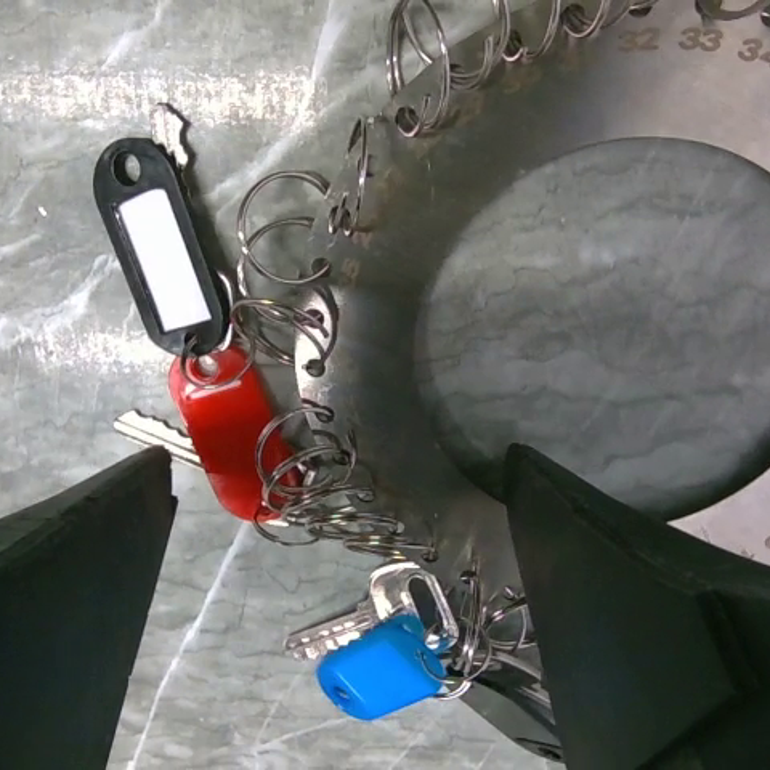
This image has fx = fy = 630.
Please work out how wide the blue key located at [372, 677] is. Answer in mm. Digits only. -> 22
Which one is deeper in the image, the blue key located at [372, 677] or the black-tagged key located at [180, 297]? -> blue key
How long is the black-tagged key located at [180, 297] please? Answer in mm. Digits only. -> 49
